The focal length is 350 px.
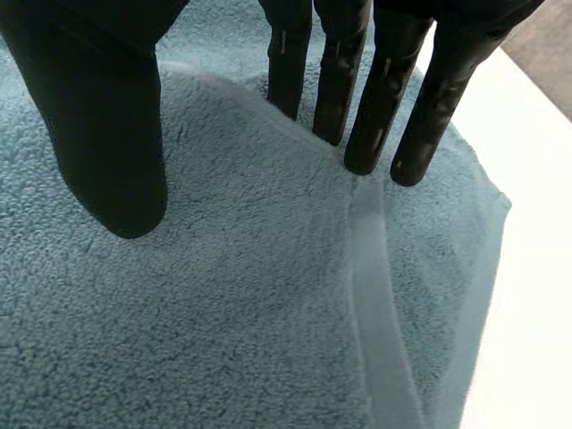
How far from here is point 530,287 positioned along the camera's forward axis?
295 mm

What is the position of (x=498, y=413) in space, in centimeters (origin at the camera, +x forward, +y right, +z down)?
(23.7, 14.7, 13.7)

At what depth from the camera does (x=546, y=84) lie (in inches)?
19.38

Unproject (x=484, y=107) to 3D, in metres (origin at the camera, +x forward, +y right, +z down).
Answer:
(0.409, 0.237, -0.122)

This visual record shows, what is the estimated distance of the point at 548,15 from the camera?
0.478m

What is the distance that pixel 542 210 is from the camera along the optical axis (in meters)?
0.352

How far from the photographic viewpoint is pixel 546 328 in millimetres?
283

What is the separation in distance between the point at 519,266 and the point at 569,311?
0.054 meters

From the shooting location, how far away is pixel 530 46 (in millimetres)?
499

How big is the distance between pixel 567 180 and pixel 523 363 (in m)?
0.242

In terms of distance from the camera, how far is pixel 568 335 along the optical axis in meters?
0.286

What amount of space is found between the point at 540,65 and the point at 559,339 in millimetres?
401

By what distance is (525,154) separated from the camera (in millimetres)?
390

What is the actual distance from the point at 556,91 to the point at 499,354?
417 mm

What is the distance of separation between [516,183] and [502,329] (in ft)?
0.538

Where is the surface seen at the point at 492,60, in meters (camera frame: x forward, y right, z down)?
(0.489, 0.294, -0.212)

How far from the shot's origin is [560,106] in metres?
0.483
